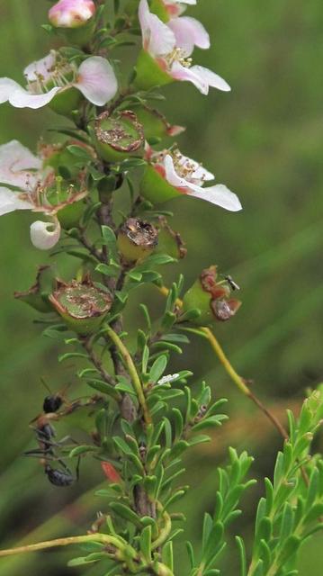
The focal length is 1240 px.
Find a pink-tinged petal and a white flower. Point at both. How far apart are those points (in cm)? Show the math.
Pink-tinged petal: pixel (219, 196), depth ≈ 15.6 cm
White flower: pixel (192, 179), depth ≈ 16.4 cm
Offset across the image ≈ 0.4 cm
Depth offset = 16.4 - 15.6 = 0.8 cm
Distance = sqrt(offset across the image^2 + depth offset^2) = sqrt(0.4^2 + 0.8^2) = 0.9 cm
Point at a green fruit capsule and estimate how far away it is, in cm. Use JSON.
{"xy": [81, 305], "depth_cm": 14.4}
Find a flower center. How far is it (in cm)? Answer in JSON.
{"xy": [52, 76], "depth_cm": 15.8}
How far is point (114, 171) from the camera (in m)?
0.150
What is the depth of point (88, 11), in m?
0.148
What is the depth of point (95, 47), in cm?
15.4
